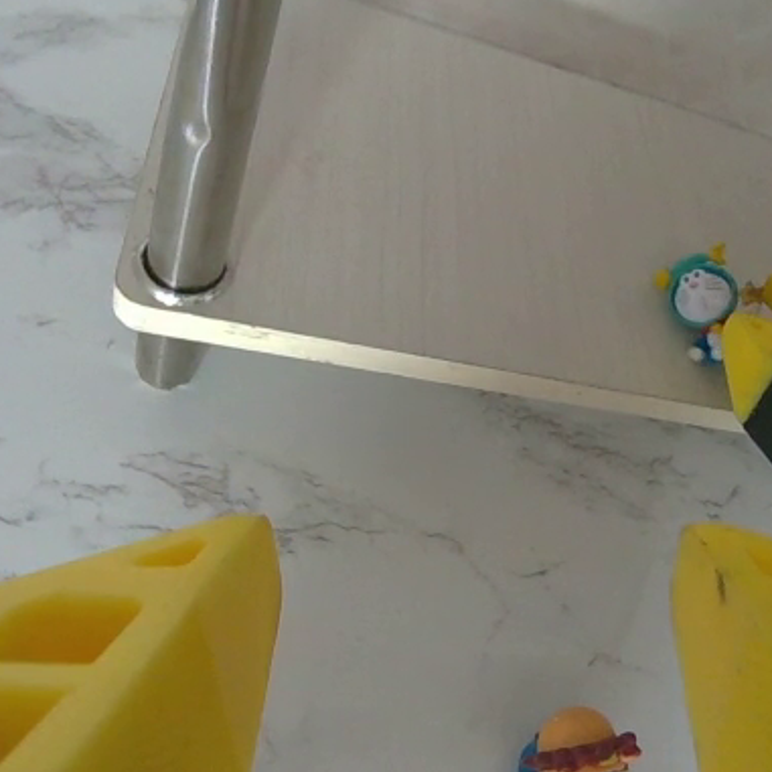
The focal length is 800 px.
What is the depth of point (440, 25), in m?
0.52
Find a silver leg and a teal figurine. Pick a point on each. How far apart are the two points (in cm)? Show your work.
Silver leg: at (213, 98), depth: about 20.0 cm
Teal figurine: at (698, 294), depth: about 33.1 cm
Gap across the image: about 16.6 cm
Depth gap = 33.1 - 20.0 = 13.1 cm
Straight-line distance = sqrt(gap across the image^2 + depth gap^2) = sqrt(16.6^2 + 13.1^2) = 21.1 cm
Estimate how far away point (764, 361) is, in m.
0.29
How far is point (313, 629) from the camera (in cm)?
28.0
